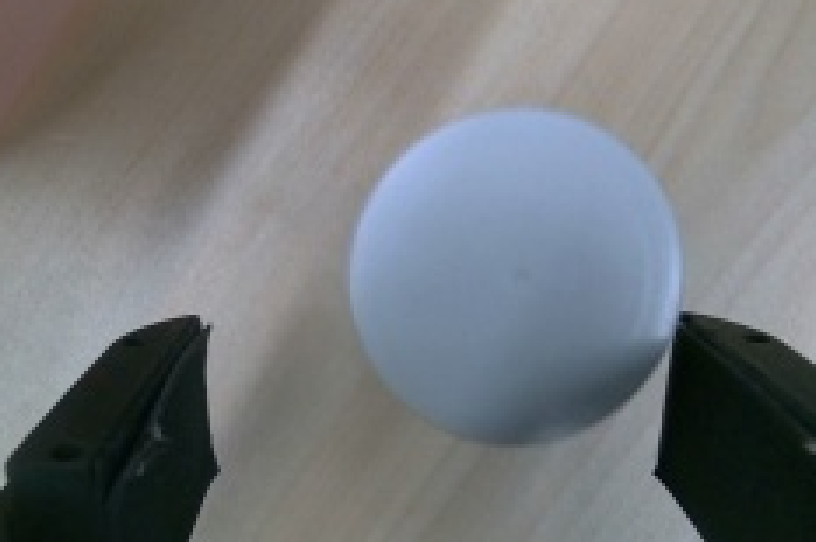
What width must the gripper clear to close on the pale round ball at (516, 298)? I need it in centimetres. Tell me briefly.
The breadth of the pale round ball at (516, 298) is about 3.9 cm.
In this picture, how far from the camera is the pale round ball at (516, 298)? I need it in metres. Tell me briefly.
In camera coordinates, the pale round ball at (516, 298) has a depth of 0.090 m.
